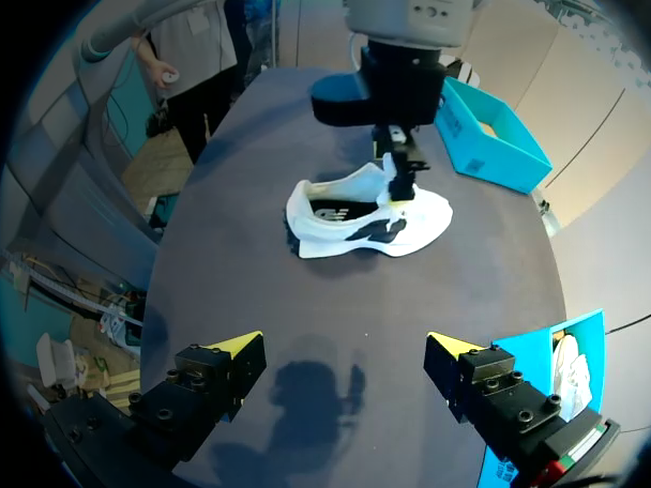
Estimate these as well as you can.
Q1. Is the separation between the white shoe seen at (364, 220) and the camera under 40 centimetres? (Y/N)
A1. Y.

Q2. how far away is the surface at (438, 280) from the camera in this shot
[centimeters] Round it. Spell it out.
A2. Thirty-five centimetres.

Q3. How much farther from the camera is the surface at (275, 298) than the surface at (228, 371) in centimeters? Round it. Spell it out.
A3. Twenty-six centimetres.

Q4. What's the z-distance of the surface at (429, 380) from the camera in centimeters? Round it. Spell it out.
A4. Twenty-eight centimetres.

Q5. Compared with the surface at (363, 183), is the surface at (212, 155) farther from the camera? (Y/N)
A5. Y.

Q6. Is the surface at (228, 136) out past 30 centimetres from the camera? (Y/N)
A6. Y.

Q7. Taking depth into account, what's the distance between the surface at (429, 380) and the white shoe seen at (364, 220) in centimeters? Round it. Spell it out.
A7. Twenty-seven centimetres.

